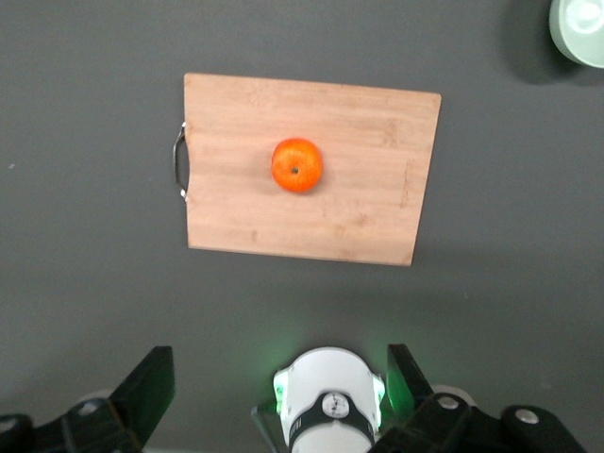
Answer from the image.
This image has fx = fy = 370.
how far to strafe and how far to raise or lower to aim at the orange 0.0 inches to the right, 4.5 inches up
Moving forward 5.7 inches along where it's aimed, does the hand stay short of the orange? Return a boolean. true
